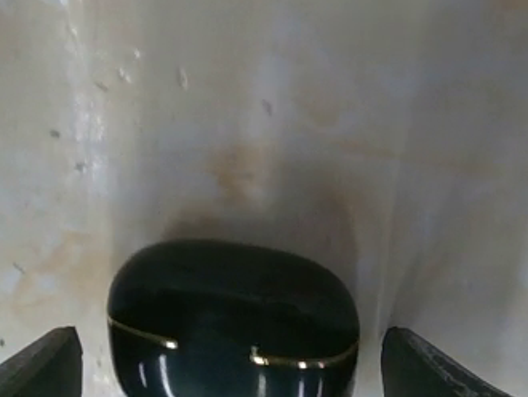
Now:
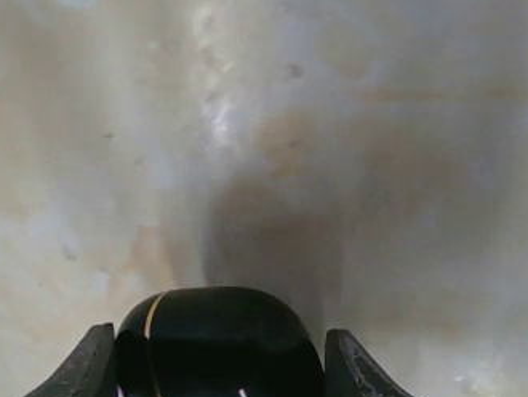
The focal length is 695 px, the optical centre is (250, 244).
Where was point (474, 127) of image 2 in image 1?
[423, 190]
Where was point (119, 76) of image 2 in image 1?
[79, 76]
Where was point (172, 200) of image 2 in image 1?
[108, 209]
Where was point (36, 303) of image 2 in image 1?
out of view
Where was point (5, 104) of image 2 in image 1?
out of view
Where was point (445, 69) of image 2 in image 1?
[408, 134]
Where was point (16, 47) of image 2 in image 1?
out of view
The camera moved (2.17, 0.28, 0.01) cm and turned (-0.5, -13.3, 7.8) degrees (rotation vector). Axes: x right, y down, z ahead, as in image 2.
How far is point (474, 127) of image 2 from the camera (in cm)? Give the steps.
In image 1: (423, 190)
Lens distortion: small
Without the rotation = (423, 190) rotated by (0.5, 13.3, -7.8) degrees = (597, 142)
Disparity in x = 597 - 474 = 123 px
Pixels from centre = 597 - 250 = 347 px
Depth = (focal length * move right - pixels from centre * move ahead) / disparity = (695 * 2.17 - 347 * 0.01) / 123 = (1508.15 - 3.47) / 123 = 1504.68 / 123 = 12.2 cm
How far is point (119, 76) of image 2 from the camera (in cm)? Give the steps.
In image 1: (79, 76)
Lens distortion: small
Without the rotation = (79, 76) rotated by (0.5, 13.3, -7.8) degrees = (222, 88)
Disparity in x = 222 - 119 = 103 px
Pixels from centre = 222 - 250 = -28 px
Depth = (focal length * move right - pixels from centre * move ahead) / disparity = (695 * 2.17 - (-28) * 0.01) / 103 = (1508.15 - (-0.28)) / 103 = 1508.43 / 103 = 14.6 cm
